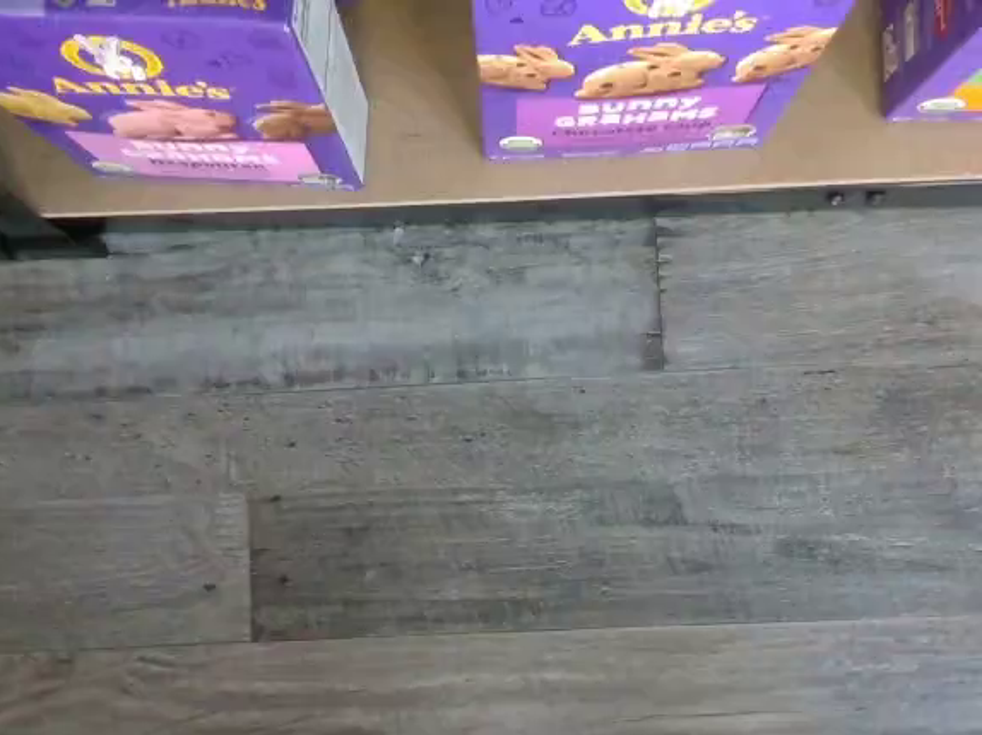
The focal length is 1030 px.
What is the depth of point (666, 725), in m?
0.566
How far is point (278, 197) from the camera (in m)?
0.533
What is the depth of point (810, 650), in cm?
56.5
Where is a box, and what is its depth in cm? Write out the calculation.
Pixel: (584, 77)
Opposite edges: (481, 80), (803, 80)
Apparent size = 803 − 481 = 322 px
Actual size ≈ 13.7 cm
Distance = focal length × actual size / apparent size = 1030 × 13.7 / 322 = 43.8 cm
